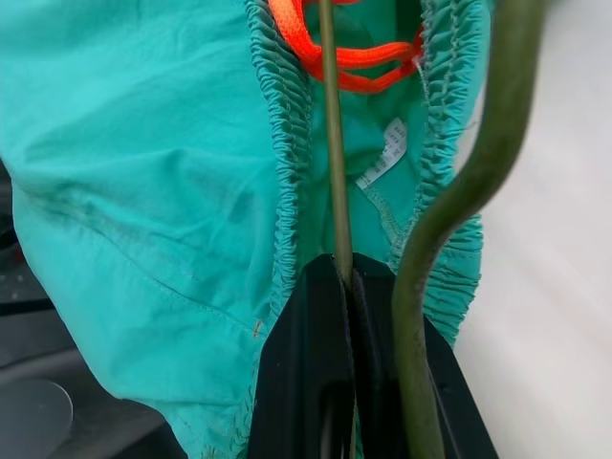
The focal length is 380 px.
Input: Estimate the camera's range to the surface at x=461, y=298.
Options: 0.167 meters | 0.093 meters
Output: 0.093 meters
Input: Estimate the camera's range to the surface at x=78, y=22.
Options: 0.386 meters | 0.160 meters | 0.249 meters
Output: 0.160 meters
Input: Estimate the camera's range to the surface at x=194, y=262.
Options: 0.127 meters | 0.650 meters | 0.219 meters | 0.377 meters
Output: 0.127 meters
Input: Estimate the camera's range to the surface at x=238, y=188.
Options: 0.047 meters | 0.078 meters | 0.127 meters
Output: 0.127 meters
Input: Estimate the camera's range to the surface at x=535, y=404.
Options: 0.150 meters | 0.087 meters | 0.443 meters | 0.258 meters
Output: 0.150 meters
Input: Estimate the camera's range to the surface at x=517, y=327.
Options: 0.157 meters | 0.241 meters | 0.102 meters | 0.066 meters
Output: 0.157 meters
